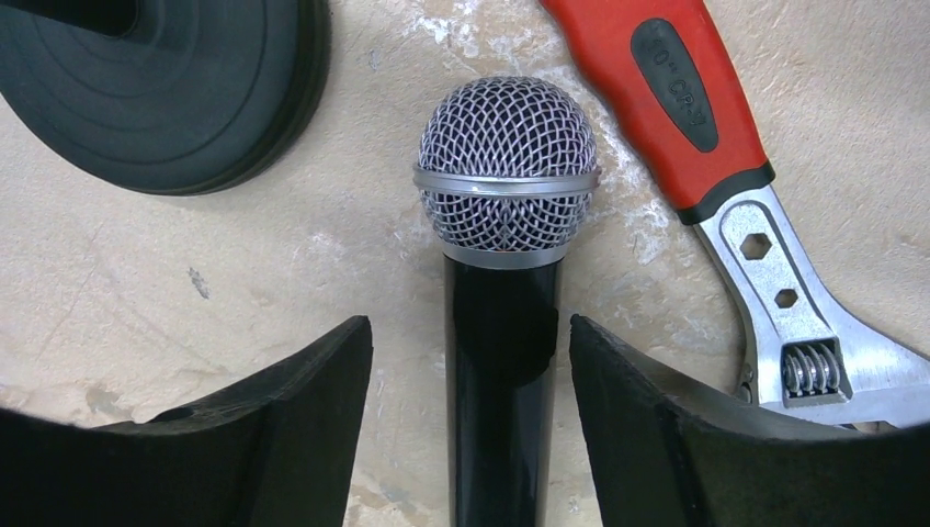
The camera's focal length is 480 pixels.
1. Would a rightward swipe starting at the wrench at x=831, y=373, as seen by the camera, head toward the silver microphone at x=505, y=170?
no
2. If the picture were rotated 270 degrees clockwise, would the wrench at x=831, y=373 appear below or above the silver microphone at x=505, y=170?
above
